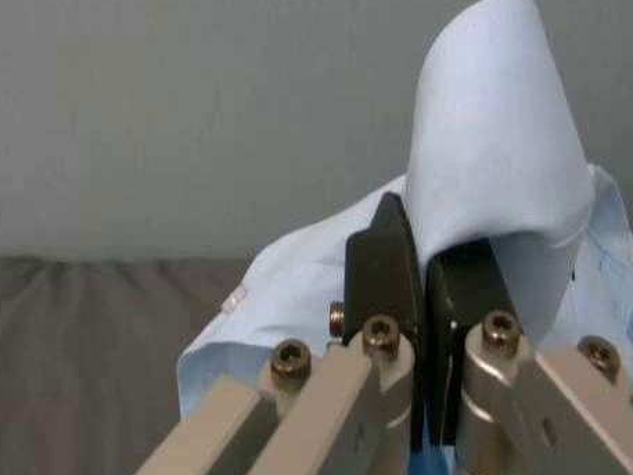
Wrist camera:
Let me know the depth of the spot at 435,144. Roughly is fine. Write numbers in words. -> One hundred eighteen millimetres.
Please tell me the depth of the spot at 312,76 as seen from the camera. Roughly is fine. Write numbers in words. -> Four hundred eighty-nine millimetres.
What's the z-distance of the spot at 117,158 from the camera? Roughly is fine. Write numbers in words. -> Five hundred forty millimetres.
Which one is closer to the lens, the spot at 485,238 or the spot at 326,416, in this image? -> The spot at 326,416.
